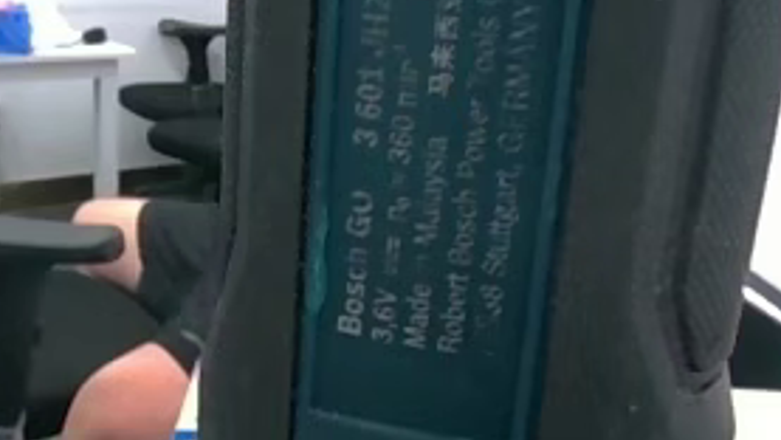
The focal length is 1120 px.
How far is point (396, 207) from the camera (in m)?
0.064
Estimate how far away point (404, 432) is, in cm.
6.7
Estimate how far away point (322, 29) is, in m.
0.062
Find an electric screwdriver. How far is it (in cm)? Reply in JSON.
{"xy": [494, 176], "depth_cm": 6.2}
